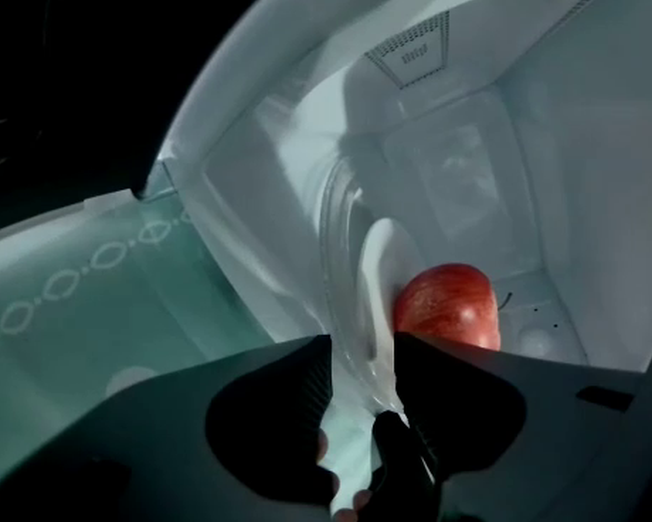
pixel (411,65) or pixel (241,248) in front - pixel (241,248)
measured depth of pixel (285,281) - 10.7 centimeters
pixel (207,257) distance from viewpoint - 12.4 centimeters
camera distance difference pixel (458,160) vs pixel (447,94) - 5.2 centimeters
estimated depth of pixel (231,227) - 9.5 centimeters
